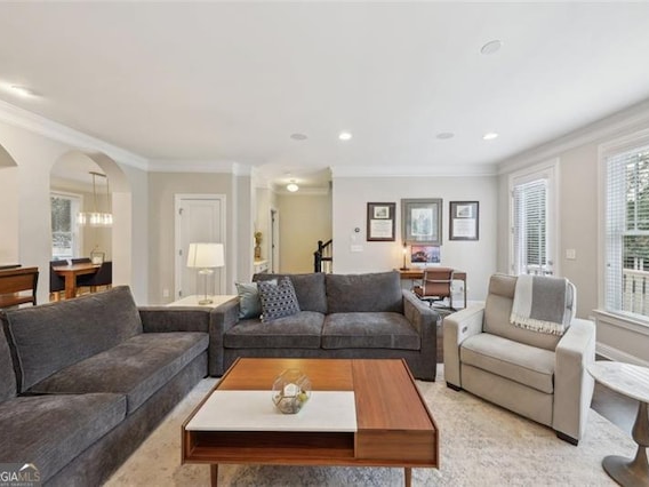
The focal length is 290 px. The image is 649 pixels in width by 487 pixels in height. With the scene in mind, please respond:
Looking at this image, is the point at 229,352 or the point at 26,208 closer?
the point at 229,352

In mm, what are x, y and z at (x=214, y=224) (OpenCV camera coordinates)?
(-1968, -339, 5293)

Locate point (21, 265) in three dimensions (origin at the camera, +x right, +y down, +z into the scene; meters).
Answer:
(-3.28, 0.24, 3.28)

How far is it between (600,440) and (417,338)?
1.27 m

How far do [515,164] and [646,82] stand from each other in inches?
91.5

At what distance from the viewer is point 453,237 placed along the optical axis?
5323 mm

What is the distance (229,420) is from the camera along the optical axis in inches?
54.6

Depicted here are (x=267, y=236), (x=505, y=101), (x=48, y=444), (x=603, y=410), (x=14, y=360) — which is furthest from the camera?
(x=267, y=236)

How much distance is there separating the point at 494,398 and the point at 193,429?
6.70 feet

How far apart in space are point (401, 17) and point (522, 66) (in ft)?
3.77

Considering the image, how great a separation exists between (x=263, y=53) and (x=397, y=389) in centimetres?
241

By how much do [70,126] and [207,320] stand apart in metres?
3.04

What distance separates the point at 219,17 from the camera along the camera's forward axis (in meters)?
1.77

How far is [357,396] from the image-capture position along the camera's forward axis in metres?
1.61

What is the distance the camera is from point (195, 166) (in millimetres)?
5203

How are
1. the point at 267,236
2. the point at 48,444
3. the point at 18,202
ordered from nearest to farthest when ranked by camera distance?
the point at 48,444, the point at 18,202, the point at 267,236

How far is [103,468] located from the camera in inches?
60.3

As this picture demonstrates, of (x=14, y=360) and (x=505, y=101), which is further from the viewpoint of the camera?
(x=505, y=101)

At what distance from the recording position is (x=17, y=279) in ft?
10.0

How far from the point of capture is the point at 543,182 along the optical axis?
4067 mm

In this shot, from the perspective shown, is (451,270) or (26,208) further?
(451,270)

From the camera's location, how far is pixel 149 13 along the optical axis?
175 cm

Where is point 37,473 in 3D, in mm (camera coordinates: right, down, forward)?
(-1139, 915, 1201)
